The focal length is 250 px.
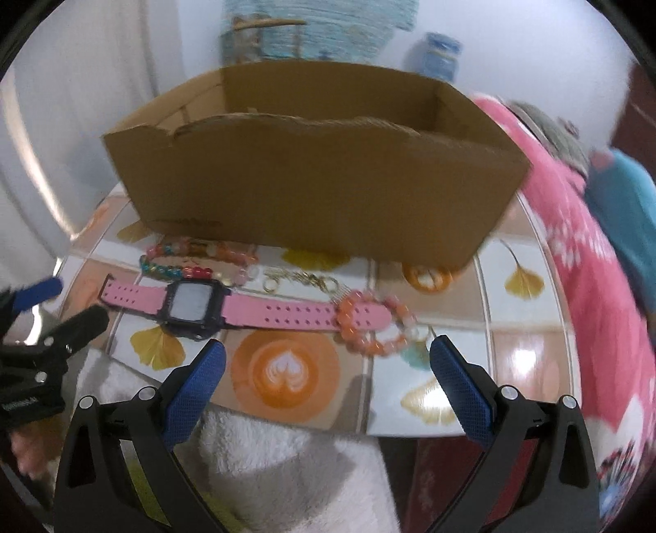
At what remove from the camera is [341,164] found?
131 mm

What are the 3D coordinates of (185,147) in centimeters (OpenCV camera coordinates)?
(-9.0, -7.9, 12.9)

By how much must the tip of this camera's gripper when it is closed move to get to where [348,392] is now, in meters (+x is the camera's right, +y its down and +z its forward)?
(0.012, 0.036, 0.009)

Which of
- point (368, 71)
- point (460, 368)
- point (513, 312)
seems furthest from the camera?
point (368, 71)

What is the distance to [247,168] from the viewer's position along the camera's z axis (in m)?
0.140

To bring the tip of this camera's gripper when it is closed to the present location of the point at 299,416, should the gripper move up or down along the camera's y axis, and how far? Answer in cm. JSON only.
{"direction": "down", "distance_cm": 4.8}

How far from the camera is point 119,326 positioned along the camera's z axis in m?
0.148

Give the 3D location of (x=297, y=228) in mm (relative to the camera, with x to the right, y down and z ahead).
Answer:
(-21, -31, 179)

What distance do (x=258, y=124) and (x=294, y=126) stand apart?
0.020m

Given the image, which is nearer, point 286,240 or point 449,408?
point 449,408

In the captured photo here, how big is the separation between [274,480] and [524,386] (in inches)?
7.33

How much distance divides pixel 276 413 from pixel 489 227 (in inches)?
7.19

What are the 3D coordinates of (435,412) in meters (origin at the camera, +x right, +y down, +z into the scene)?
(0.069, 0.089, 0.130)

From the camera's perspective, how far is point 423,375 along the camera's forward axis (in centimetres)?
14.4

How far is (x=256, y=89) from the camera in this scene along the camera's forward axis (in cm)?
28.6

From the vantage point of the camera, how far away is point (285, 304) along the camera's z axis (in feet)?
0.553

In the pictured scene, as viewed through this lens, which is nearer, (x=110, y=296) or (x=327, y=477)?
(x=327, y=477)

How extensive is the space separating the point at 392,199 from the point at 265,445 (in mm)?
166

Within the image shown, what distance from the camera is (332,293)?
0.179 m

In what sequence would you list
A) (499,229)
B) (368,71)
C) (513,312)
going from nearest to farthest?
(513,312) < (499,229) < (368,71)

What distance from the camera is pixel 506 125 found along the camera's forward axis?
1.261 ft

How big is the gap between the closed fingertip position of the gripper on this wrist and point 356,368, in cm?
3.5

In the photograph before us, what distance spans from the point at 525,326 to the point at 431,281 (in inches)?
3.81

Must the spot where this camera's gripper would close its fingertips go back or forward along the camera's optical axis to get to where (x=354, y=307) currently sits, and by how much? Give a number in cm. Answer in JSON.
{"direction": "forward", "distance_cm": 4.2}

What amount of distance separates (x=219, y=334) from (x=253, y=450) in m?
0.079

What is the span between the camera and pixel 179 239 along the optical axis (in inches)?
7.93

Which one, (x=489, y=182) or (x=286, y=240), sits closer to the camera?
(x=489, y=182)
